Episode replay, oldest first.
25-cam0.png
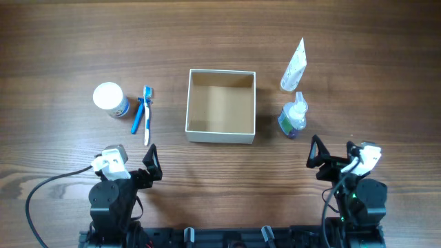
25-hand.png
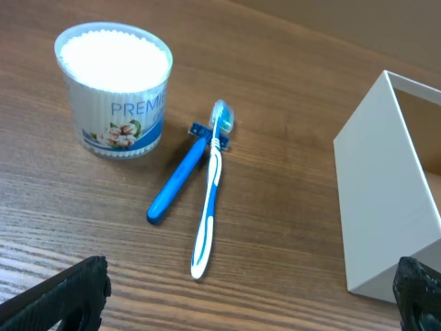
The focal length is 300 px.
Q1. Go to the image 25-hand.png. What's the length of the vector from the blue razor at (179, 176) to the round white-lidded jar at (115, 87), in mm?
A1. The distance is about 84 mm.

